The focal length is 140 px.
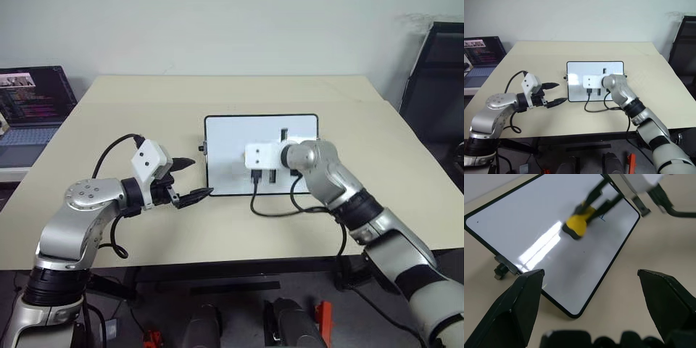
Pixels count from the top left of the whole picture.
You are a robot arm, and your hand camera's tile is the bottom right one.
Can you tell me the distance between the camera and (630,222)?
313 millimetres

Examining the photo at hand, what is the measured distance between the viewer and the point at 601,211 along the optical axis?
0.240 metres

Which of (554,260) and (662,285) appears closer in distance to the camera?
(662,285)

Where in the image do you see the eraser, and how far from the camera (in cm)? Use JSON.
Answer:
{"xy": [575, 226], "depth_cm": 23.2}

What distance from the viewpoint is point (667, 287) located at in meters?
0.072

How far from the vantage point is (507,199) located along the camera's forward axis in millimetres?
209

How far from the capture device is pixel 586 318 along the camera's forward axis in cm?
20.5

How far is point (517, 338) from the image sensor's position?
0.067 metres

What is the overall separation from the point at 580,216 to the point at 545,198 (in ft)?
0.223

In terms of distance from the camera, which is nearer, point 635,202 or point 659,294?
point 659,294

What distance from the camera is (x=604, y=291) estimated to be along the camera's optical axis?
229mm

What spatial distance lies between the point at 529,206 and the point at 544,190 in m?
0.046

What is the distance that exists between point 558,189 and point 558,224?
0.243 feet

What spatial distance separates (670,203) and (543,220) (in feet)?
0.567

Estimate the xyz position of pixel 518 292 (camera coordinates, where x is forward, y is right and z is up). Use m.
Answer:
(0.066, -0.028, -0.014)

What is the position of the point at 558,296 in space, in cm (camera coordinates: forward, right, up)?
(20.0, -3.0, -4.8)

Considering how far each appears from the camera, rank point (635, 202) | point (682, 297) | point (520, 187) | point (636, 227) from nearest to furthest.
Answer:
point (682, 297)
point (635, 202)
point (520, 187)
point (636, 227)

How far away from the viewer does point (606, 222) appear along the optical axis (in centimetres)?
28.1
